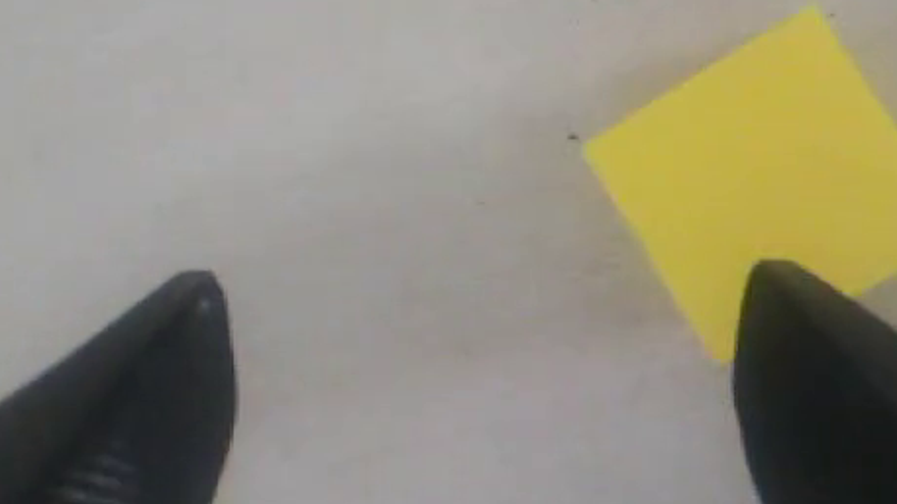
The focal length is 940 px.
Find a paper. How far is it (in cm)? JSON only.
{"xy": [770, 157], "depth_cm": 21.7}
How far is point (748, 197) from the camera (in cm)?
21.7
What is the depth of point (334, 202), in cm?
31.3
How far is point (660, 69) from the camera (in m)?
0.284
